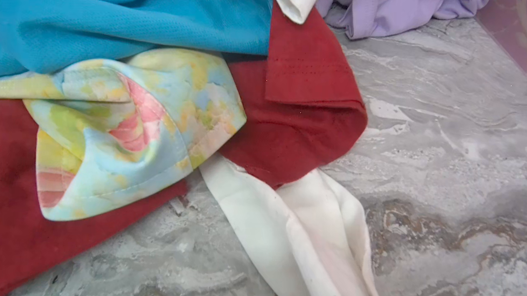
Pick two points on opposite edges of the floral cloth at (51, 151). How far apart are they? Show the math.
Actual span ≈ 7.6 cm
Opposite edges: (46, 217), (58, 72)
Span in the image = √((58 − 46)² + (217 − 72)²) = 145 px
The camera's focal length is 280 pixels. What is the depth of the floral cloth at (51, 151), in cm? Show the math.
Depth = focal length × actual span / span in the image = 280 × 7.6 / 145 = 14.7 cm
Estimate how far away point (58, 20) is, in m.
0.141
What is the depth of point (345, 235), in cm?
16.3
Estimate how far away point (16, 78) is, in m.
0.170
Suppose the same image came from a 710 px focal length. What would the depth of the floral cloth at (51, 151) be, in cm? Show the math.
Depth = focal length × actual span / span in the image = 710 × 7.6 / 145 = 37.2 cm
